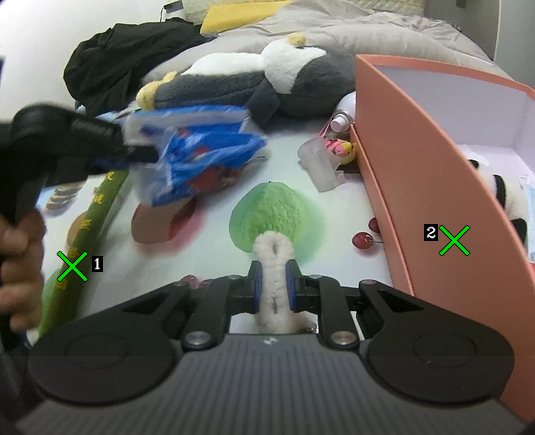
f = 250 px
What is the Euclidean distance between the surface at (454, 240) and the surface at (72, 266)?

12.1 inches.

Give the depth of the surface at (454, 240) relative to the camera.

3.6 inches.

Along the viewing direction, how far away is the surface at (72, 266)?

7.4 inches.

